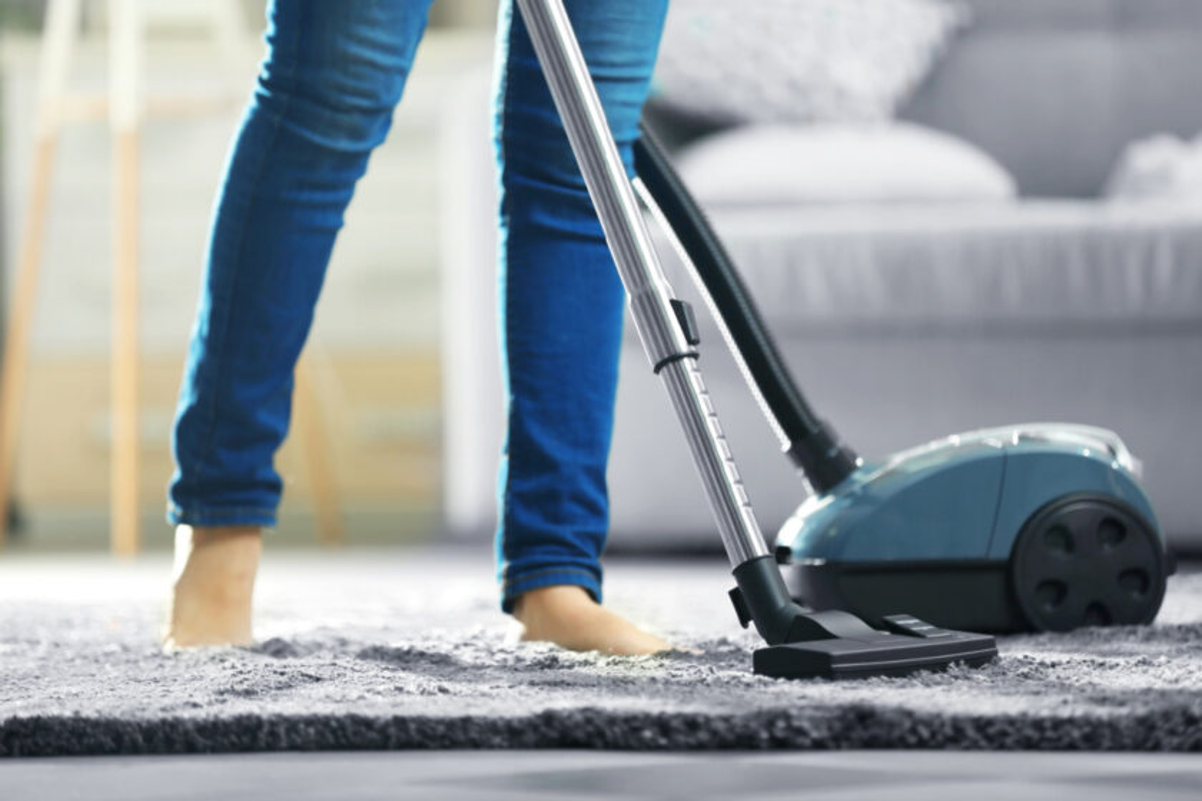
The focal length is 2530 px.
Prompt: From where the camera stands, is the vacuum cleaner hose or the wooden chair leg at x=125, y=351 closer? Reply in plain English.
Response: Closer: the vacuum cleaner hose

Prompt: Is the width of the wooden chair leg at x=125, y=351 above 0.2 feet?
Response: No

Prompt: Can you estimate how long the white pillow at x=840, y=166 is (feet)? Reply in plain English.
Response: 1.8 feet or so.

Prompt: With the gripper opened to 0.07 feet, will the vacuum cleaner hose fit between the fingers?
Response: No

